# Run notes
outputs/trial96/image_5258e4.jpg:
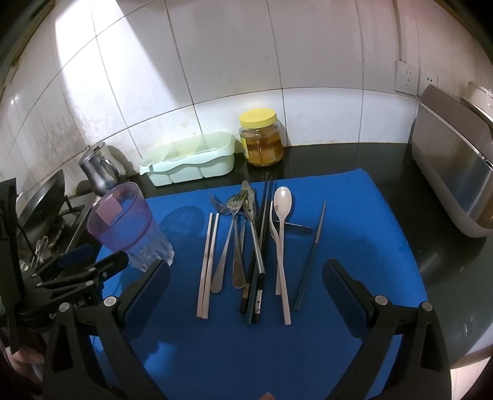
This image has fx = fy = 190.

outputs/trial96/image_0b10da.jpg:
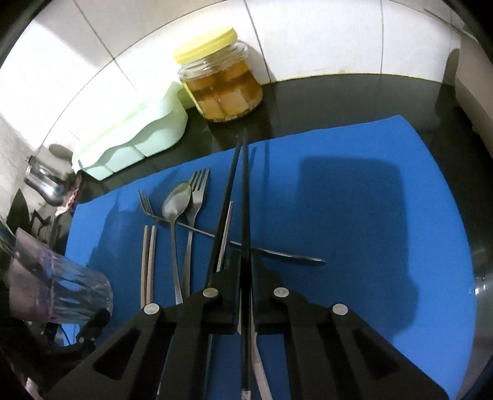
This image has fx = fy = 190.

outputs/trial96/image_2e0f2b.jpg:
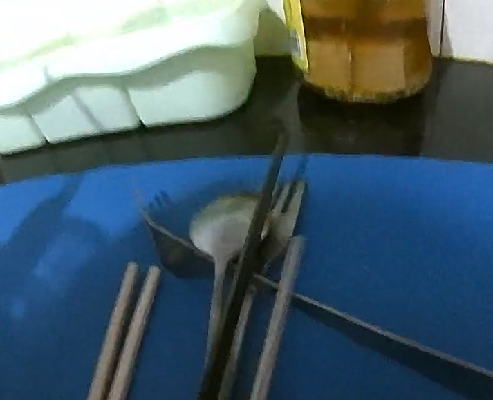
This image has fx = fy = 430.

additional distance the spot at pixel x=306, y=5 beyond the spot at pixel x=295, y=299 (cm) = 5.7
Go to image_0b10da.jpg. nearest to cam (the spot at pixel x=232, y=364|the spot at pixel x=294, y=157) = spot at pixel x=232, y=364
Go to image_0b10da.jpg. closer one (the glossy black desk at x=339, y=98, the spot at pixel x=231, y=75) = spot at pixel x=231, y=75
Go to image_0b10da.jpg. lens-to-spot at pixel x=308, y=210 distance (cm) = 14.3
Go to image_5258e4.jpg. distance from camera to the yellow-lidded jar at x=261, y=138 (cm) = 35.2
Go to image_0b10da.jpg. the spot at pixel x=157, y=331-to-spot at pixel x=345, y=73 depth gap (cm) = 16.1
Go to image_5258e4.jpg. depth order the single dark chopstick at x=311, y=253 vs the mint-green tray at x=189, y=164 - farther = mint-green tray
